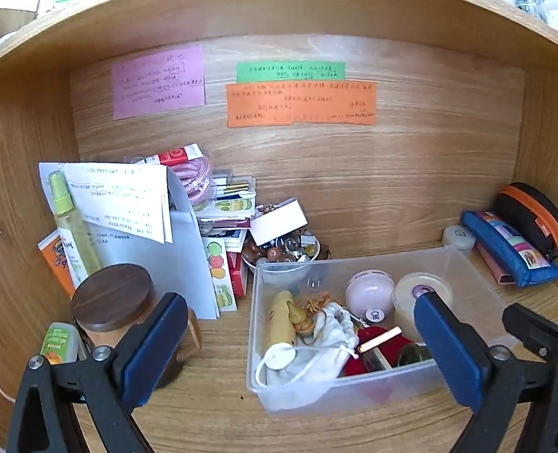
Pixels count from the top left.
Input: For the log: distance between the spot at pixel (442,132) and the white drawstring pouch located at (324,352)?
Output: Estimated: 371 mm.
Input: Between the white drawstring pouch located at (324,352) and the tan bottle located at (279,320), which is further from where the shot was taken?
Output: I'd go with the tan bottle.
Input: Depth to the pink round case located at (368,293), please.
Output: 287 mm or so.
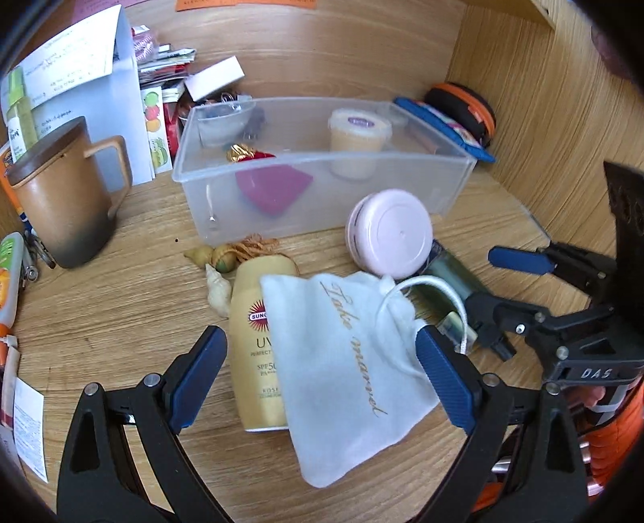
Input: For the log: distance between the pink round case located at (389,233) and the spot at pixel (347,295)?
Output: Estimated: 56 mm.
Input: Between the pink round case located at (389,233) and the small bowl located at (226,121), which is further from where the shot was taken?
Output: I'd go with the small bowl.
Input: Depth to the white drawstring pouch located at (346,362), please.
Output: 102 mm or so.
